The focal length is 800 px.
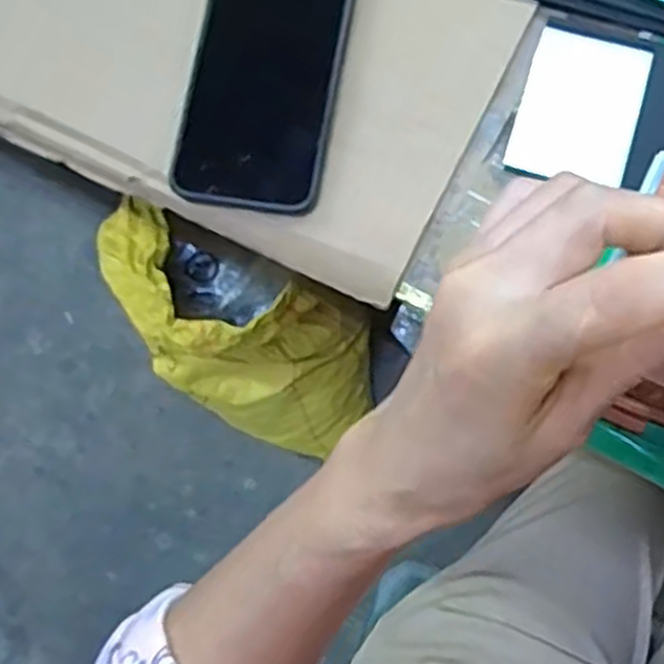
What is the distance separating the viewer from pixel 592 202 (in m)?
0.197

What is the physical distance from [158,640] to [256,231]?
21.5cm

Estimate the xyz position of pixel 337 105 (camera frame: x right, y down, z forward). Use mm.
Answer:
(6, -125, 440)

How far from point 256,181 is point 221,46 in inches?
3.15

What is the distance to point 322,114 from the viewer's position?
438 millimetres

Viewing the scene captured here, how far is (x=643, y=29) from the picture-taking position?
0.418 m

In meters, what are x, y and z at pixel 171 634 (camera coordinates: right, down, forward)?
(-0.054, 0.107, 0.306)

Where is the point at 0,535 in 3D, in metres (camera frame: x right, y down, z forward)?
(-0.424, 0.268, 1.180)

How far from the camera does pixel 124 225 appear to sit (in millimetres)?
840

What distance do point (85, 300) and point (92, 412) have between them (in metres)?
0.160

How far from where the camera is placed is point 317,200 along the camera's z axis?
1.421 feet

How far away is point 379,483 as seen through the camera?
238 mm

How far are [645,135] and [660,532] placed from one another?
1.027 ft

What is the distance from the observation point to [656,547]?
0.567 meters

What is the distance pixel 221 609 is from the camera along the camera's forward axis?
295 millimetres

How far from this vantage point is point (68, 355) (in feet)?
3.935
